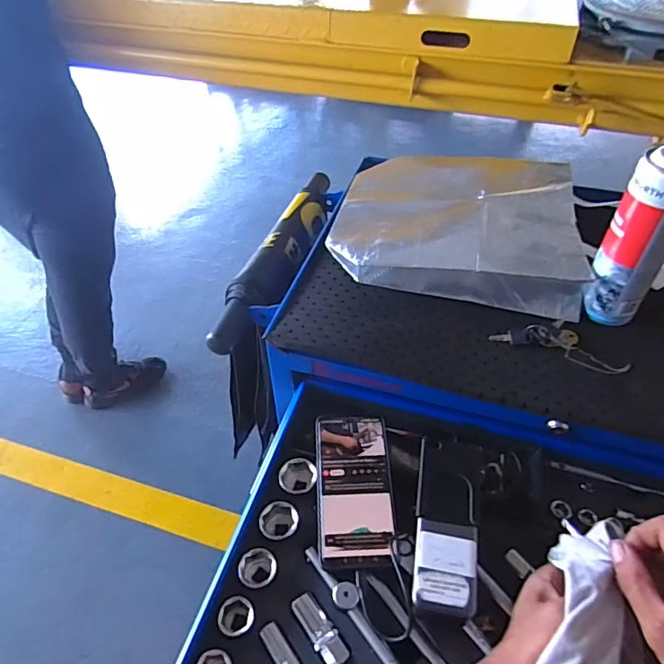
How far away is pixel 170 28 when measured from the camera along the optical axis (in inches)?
42.59

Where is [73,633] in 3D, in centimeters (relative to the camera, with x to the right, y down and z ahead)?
(-64.7, 75.3, 124.7)

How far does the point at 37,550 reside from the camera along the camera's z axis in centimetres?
134.2

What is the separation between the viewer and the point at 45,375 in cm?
179.7

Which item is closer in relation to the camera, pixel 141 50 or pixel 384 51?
pixel 384 51

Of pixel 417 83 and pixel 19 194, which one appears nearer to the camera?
pixel 417 83

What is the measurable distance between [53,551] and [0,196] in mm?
933

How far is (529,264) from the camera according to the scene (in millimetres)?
598

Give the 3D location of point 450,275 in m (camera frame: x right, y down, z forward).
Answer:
(0.151, -0.071, 0.631)

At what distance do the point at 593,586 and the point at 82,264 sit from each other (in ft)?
4.758

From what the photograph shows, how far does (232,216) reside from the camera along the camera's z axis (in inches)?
105.27

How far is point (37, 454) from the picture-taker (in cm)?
153.0

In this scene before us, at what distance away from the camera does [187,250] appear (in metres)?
2.458

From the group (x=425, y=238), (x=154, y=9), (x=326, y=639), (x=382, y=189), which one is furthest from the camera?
(x=154, y=9)

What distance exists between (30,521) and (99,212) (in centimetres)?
88.9

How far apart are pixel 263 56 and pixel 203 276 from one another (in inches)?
57.06

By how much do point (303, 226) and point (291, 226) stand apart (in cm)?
3.3

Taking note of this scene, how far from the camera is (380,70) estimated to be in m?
1.035

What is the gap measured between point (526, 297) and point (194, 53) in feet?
3.106

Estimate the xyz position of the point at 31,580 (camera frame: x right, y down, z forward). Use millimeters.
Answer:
(-779, 644, 1295)

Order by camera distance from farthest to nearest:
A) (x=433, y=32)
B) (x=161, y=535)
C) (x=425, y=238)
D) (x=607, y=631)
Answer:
(x=161, y=535) → (x=433, y=32) → (x=425, y=238) → (x=607, y=631)

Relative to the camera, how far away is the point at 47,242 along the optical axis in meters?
1.341

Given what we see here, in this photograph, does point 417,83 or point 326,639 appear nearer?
point 326,639
